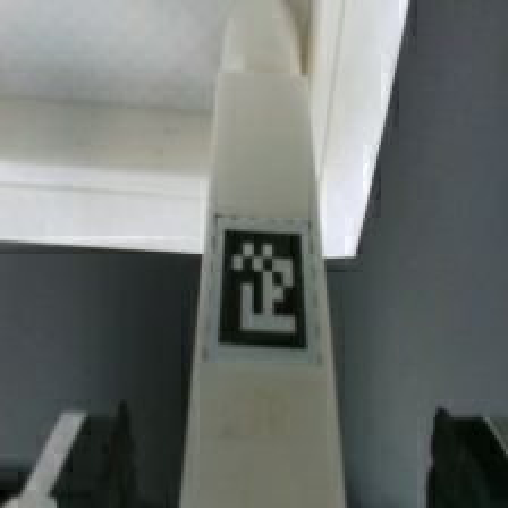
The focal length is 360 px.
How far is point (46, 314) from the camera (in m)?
0.25
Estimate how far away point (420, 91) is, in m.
0.17
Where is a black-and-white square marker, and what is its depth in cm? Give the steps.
Pixel: (264, 284)
Edges: (213, 287), (311, 290)
Span in pixels = √((311 − 213)² + (290 − 287)²) = 98 px
True span ≈ 2.4 cm
Depth = focal length × true span ÷ span in pixels = 360 × 2.4 ÷ 98 = 8.8 cm
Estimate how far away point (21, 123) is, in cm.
16.1
